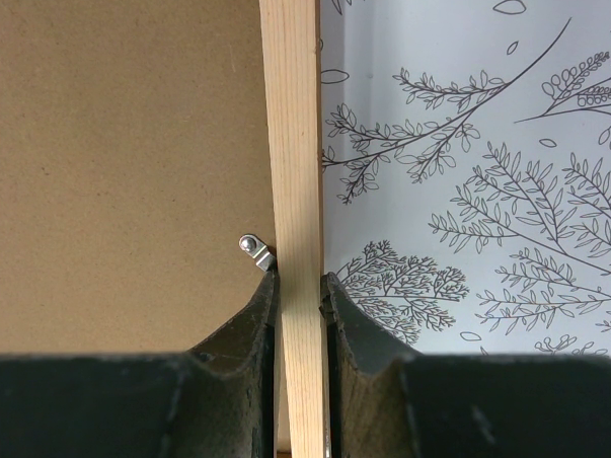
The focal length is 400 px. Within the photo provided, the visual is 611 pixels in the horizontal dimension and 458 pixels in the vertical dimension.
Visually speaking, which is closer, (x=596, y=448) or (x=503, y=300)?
(x=596, y=448)

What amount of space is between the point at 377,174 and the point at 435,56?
0.138 feet

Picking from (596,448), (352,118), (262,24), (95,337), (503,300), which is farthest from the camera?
(95,337)

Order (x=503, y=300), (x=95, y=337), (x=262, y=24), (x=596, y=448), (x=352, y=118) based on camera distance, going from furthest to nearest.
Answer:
(x=95, y=337)
(x=503, y=300)
(x=352, y=118)
(x=262, y=24)
(x=596, y=448)

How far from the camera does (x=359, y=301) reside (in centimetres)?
16.6

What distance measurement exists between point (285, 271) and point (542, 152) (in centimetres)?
9.7

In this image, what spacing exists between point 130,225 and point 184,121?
4.8 cm

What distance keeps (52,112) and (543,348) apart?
0.698ft

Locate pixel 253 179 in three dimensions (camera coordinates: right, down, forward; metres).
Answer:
(-0.018, -0.017, 0.141)

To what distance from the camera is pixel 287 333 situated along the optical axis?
0.500ft

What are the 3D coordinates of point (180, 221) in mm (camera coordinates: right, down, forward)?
(-47, -3, 151)

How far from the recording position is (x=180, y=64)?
0.418ft

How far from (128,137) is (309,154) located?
6.5cm

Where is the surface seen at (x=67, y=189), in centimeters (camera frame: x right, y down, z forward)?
(-9.0, -1.5, 15.0)

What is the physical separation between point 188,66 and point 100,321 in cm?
11.9

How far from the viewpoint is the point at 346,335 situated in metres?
0.087

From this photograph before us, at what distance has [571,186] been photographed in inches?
5.42

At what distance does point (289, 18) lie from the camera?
113mm

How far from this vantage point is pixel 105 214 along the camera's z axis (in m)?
0.153

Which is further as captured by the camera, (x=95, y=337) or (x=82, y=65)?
(x=95, y=337)

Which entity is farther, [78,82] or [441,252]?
[441,252]

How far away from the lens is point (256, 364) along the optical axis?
0.236 ft

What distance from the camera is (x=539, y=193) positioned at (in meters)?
0.140
